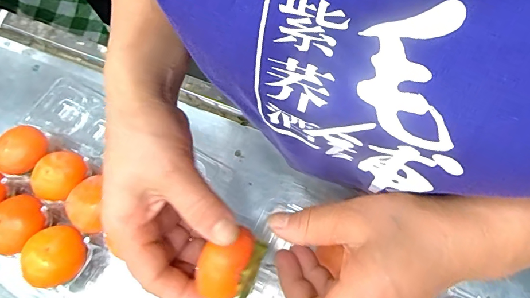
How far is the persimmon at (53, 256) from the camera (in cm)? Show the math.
Edge pixels: (19, 256), (87, 256)
Physical size: about 6.1 cm
Size in the image = 87 - 19 = 68 px
Focal length: about 390 px
Distance = focal length * physical size / size in the image = 390 * 6.1 / 68 = 35.0 cm
